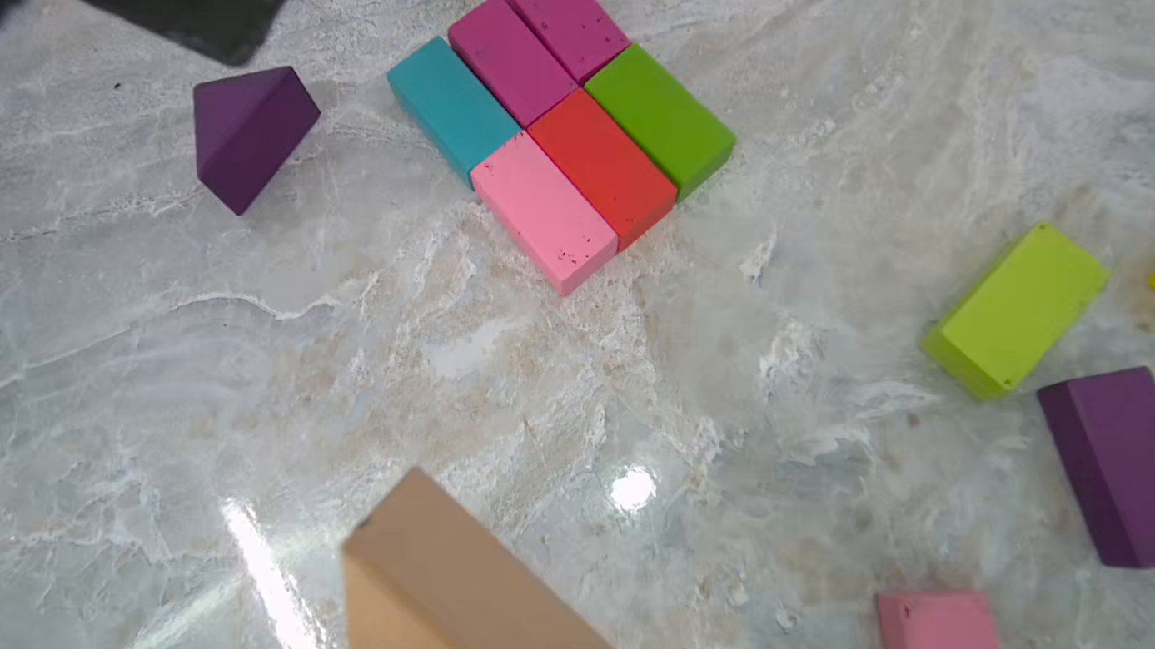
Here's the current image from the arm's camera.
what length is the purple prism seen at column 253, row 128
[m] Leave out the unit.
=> 0.055
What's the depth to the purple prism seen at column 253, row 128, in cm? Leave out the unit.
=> 23.0
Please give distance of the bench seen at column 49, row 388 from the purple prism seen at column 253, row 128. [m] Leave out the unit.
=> 0.131
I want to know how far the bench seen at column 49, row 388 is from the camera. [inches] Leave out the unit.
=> 9.1
